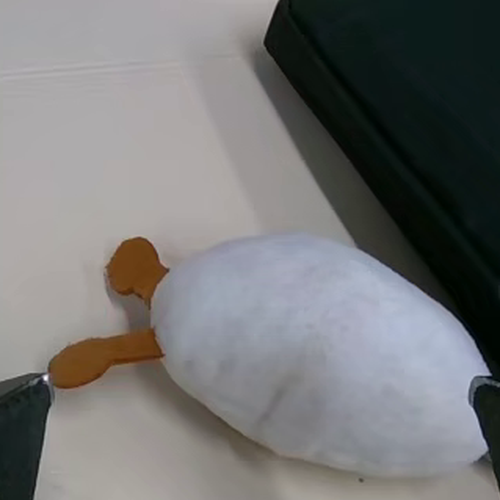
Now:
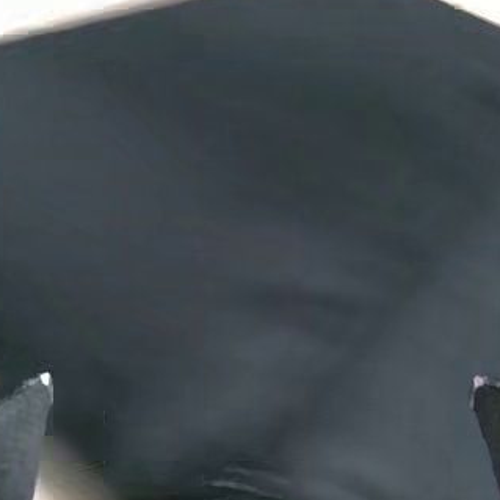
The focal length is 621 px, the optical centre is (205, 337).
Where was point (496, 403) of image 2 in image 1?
on the gripper
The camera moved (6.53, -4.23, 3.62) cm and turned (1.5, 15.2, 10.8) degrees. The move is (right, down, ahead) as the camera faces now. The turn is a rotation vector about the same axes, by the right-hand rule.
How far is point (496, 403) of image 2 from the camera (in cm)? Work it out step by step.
Same point in image 1: it moves with the camera, so can't triangulate
Estimated depth ≈ 9.5 cm
